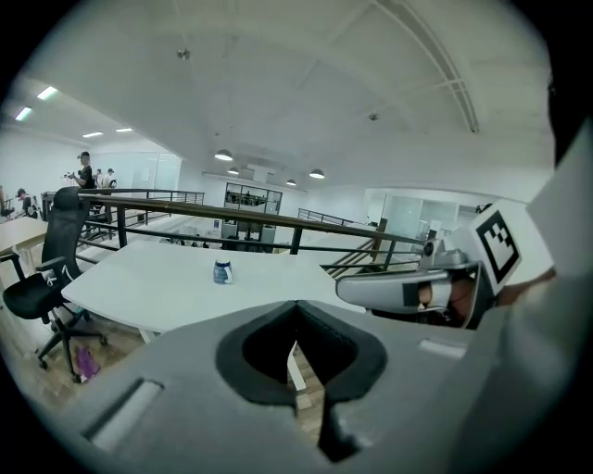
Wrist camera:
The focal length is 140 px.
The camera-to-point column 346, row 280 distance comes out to thirteen centimetres.
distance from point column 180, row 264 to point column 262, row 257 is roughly forty-seven centimetres
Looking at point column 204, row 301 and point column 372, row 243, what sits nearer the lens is point column 204, row 301.
